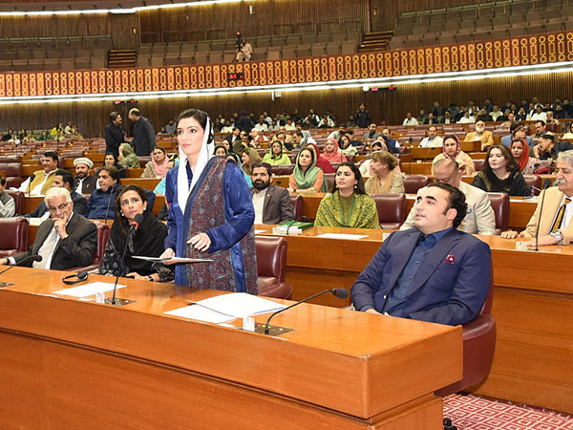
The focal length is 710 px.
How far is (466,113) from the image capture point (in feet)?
55.2

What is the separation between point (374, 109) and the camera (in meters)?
20.3

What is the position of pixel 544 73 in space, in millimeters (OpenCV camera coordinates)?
(6627, -3638, 18156)

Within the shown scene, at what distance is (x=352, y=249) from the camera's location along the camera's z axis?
3812mm

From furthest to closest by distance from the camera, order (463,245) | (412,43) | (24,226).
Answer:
1. (412,43)
2. (24,226)
3. (463,245)

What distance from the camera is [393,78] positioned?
19.0 metres

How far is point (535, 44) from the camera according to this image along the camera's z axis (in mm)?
16969

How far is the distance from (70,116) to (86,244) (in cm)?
1891

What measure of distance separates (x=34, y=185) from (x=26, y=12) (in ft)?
56.2

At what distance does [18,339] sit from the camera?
256 cm

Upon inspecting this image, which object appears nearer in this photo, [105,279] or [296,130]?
[105,279]

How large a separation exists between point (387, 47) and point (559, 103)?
5.71 metres

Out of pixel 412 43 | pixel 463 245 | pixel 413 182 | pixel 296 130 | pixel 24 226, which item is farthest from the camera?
pixel 412 43

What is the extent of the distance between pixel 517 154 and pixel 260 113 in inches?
600

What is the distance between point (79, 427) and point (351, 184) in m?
2.77

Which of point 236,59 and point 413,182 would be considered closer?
point 413,182

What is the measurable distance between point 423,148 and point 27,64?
49.0ft

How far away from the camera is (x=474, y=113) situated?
54.5 ft

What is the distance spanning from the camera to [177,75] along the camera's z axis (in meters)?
20.4

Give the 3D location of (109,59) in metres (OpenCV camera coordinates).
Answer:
(-5.53, -4.84, 22.09)

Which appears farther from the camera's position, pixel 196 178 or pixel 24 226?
pixel 24 226

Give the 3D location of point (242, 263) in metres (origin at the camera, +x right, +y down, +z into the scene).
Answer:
(-0.17, 0.18, 2.67)

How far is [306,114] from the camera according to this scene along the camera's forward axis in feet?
67.9
